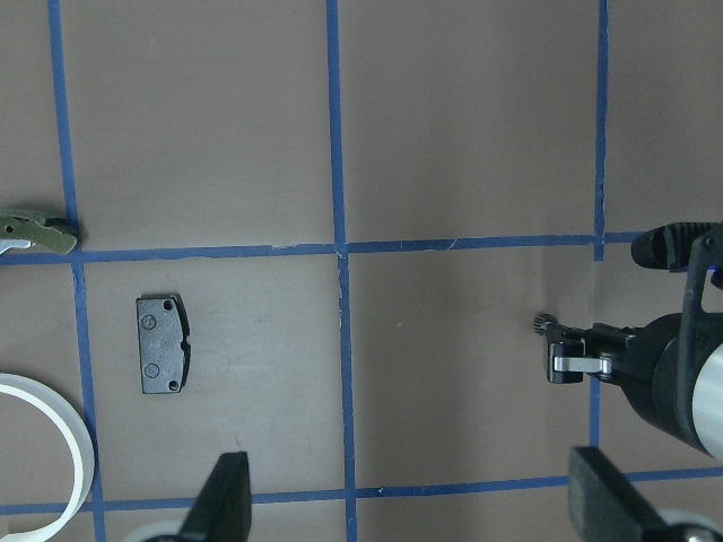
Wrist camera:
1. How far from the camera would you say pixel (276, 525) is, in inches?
It's roughly 20.0 inches from the lens.
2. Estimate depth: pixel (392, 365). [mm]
About 498 millimetres.
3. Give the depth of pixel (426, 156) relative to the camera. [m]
It's 0.479 metres away.
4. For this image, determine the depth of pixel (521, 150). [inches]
It's 19.0 inches away.
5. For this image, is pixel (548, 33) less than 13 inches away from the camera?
no
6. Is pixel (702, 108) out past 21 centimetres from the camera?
yes
